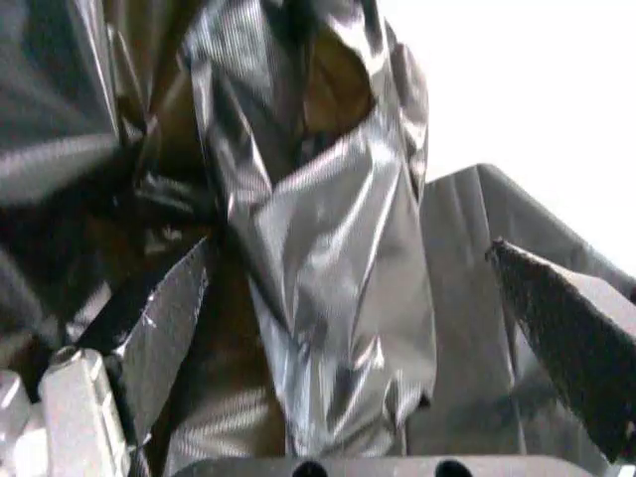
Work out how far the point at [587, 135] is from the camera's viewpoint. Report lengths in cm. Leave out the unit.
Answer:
34
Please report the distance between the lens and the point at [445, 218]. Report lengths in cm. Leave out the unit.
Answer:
36
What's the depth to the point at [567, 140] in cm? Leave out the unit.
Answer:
35
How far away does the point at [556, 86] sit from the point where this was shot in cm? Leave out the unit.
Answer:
36
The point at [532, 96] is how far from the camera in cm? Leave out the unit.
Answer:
37
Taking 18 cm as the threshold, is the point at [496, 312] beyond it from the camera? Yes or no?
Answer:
Yes.
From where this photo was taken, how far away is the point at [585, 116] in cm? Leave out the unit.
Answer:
34
